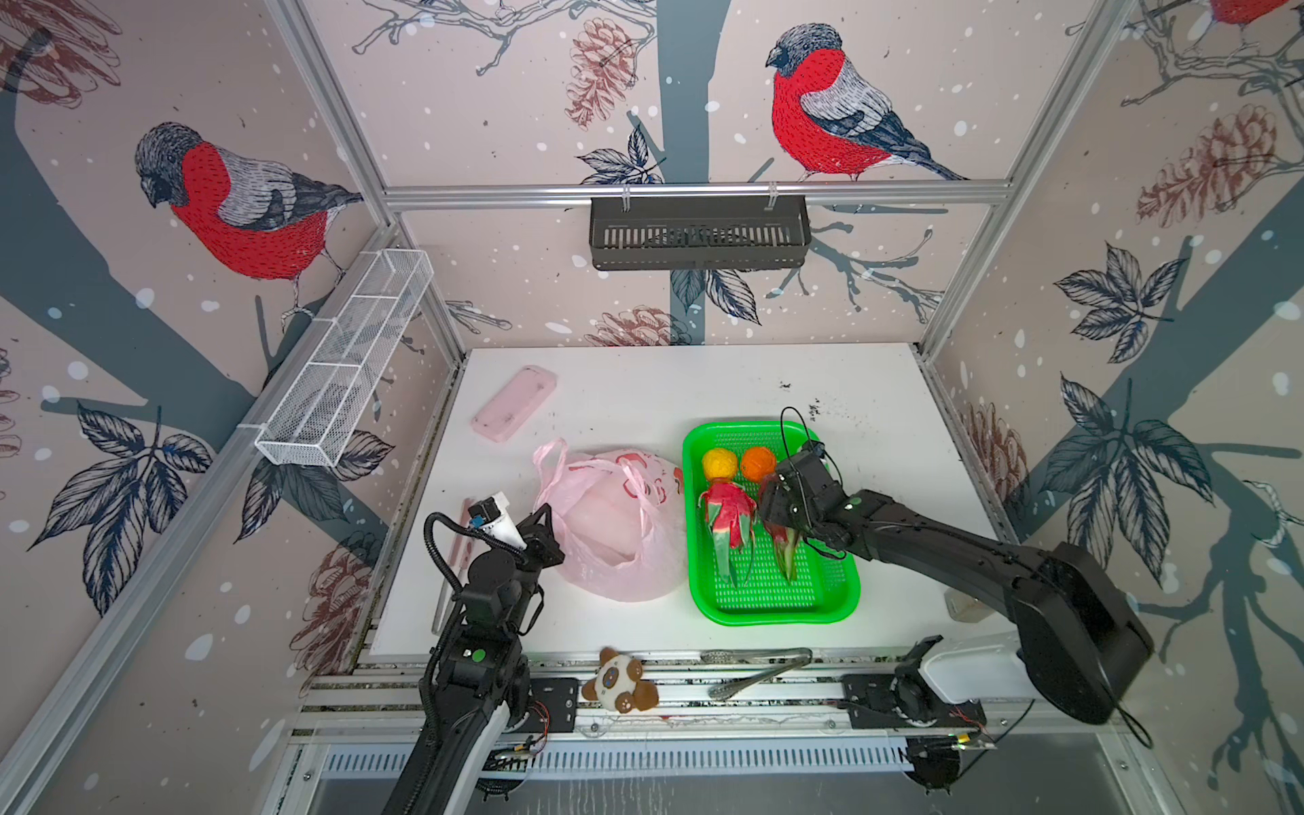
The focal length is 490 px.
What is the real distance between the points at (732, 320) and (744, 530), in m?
0.577
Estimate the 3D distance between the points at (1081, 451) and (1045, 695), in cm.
50.5
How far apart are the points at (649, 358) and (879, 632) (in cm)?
76.9
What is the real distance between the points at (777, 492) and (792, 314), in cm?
57.7
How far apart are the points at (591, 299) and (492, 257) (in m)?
0.238
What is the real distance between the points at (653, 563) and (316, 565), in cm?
54.9
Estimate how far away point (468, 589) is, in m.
0.600
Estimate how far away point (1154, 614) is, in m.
0.680
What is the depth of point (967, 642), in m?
0.594
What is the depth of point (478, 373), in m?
1.218
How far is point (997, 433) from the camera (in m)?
1.023
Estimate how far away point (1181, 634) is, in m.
0.646
